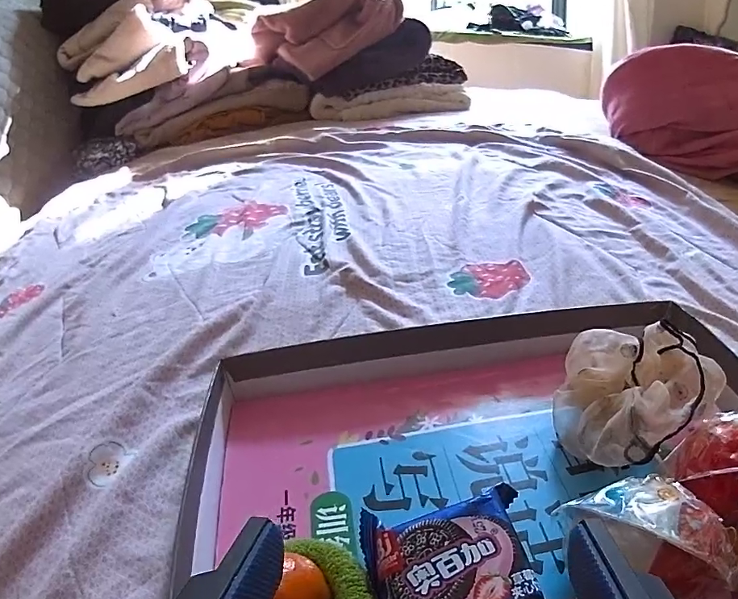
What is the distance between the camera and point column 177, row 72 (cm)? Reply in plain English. Roughly 102.5 centimetres from the viewpoint.
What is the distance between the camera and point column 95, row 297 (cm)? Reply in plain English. Roughly 43.0 centimetres from the viewpoint.
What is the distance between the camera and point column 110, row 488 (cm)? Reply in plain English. Roughly 23.2 centimetres from the viewpoint.
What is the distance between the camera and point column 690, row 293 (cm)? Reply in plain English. Roughly 36.3 centimetres from the viewpoint.
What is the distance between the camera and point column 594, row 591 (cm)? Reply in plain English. Roughly 8.2 centimetres from the viewpoint.
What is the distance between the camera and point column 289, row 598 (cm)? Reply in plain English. Roughly 14.6 centimetres from the viewpoint.
